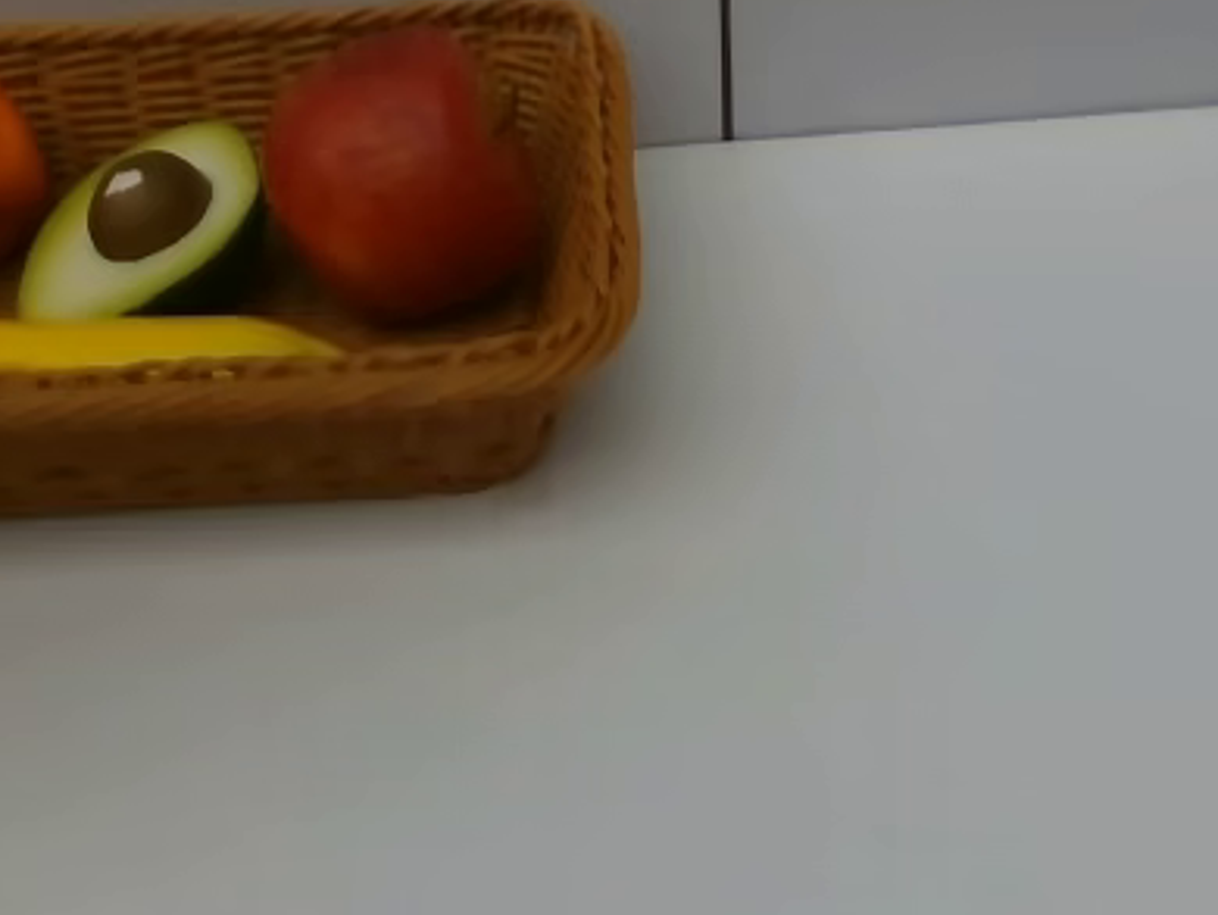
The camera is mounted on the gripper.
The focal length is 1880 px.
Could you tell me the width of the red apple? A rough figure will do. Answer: ~0.07m
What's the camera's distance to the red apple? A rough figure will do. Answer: ~0.53m
